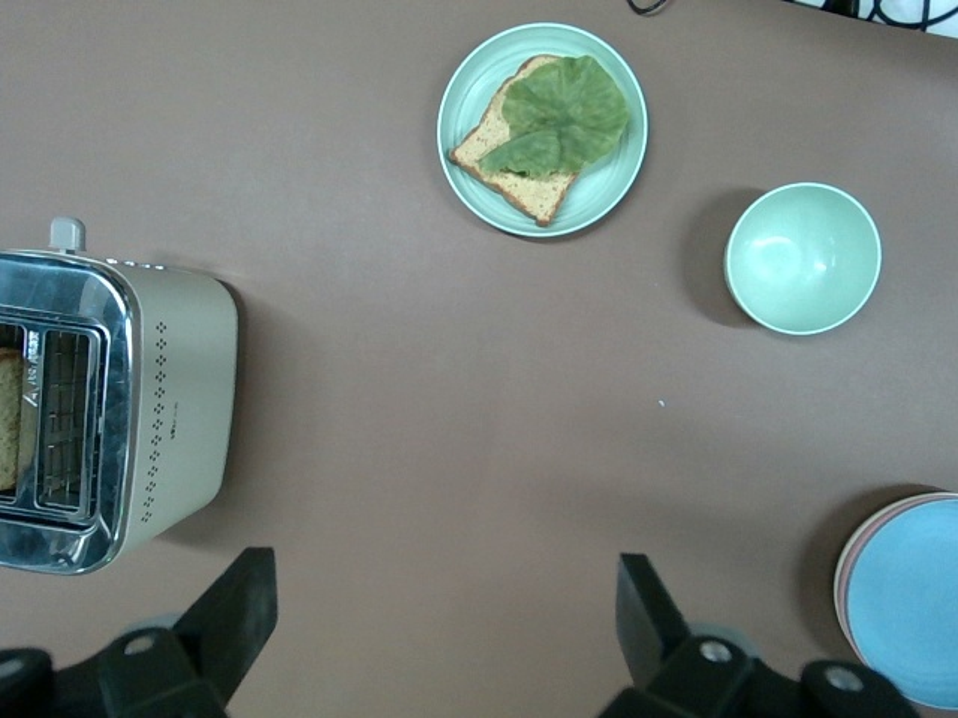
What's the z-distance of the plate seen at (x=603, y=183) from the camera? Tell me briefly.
Estimated at 565 millimeters.
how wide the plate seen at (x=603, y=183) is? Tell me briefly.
It measures about 202 millimeters.
